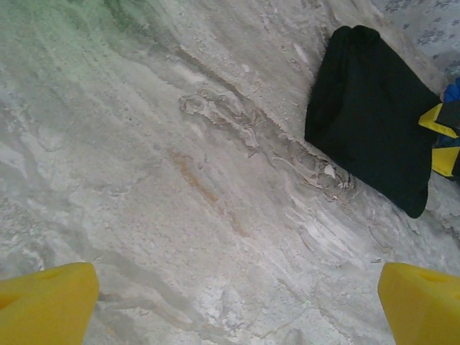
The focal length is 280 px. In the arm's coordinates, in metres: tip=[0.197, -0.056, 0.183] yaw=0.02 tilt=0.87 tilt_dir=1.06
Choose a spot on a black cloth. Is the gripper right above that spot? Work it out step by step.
Black cloth: at (368, 103)
Where the gripper would land: (131, 262)
Offset right in the image ≈ 0.297 m
Offset up in the image ≈ 0.215 m
Image right, in the arm's axes = (cos(yaw), sin(yaw)) = (cos(0.02), sin(0.02)) = (1.000, 0.020)
Image up, in the arm's axes = (-sin(yaw), cos(yaw)) = (-0.020, 1.000)
Move = offset right × image right + offset up × image up = 0.297 × (1.000, 0.020) + 0.215 × (-0.020, 1.000) = (0.293, 0.221) m
Goal = tip + move = (0.197, -0.056) + (0.293, 0.221) = (0.490, 0.165) m
Length of the move = √(0.293² + 0.221²) = 0.367 m
Lined up (within 0.02 m)? 0.367 ≥ 0.02, so no
